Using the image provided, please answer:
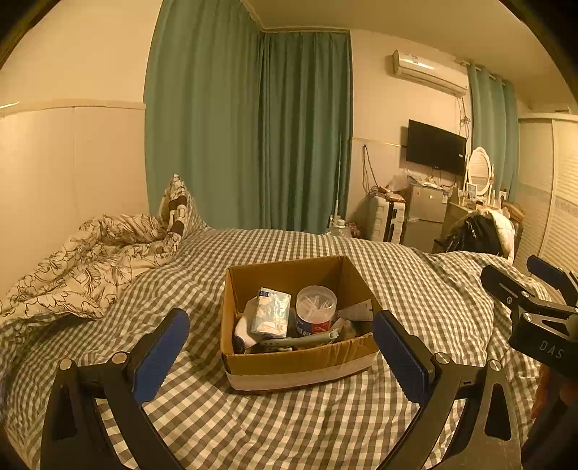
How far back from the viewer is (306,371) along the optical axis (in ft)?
0.809

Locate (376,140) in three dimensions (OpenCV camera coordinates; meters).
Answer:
(0.962, -1.072, 1.885)

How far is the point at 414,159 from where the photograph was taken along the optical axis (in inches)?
71.19

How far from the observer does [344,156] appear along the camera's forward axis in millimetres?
2066

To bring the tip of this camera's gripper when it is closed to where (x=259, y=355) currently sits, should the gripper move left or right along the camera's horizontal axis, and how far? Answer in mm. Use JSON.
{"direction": "left", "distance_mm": 23}

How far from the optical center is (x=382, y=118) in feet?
5.853

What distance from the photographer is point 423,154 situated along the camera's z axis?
1749mm

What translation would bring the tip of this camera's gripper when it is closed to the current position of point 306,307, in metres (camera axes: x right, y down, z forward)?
(0.040, 0.057, 0.198)

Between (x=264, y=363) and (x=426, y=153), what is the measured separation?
7.792ft

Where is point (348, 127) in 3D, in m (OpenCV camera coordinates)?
(0.685, -1.198, 1.914)

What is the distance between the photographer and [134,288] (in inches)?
15.91

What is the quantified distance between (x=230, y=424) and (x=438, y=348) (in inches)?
14.28

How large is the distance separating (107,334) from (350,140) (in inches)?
90.94

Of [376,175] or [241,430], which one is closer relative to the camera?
[241,430]

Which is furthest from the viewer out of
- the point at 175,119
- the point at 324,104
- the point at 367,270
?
the point at 324,104

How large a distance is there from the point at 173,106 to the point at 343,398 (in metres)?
1.207

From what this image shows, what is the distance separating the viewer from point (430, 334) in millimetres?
328

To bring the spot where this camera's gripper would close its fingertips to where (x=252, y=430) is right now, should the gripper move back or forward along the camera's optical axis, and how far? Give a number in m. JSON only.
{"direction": "forward", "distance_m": 0.081}

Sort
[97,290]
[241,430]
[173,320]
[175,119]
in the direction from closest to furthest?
[173,320]
[241,430]
[97,290]
[175,119]

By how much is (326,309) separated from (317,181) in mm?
2071

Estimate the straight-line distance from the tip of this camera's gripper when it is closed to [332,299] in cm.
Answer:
21.9

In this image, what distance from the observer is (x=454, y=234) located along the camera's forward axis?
118.6 cm

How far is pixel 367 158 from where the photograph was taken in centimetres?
197.3

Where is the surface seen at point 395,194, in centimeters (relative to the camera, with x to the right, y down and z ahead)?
(104.1, -48.0, 177.3)

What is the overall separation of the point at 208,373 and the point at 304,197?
219.0cm

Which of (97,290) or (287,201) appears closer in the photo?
(97,290)
